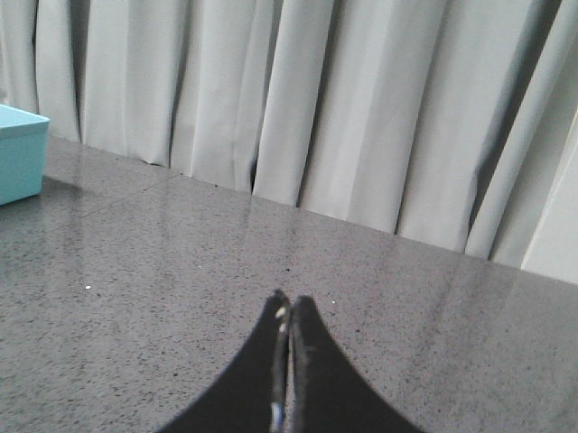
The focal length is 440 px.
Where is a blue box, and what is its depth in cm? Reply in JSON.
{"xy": [23, 130], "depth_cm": 53.3}
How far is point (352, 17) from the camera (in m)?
0.633
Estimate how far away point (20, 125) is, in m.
0.528
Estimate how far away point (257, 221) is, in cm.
65.1
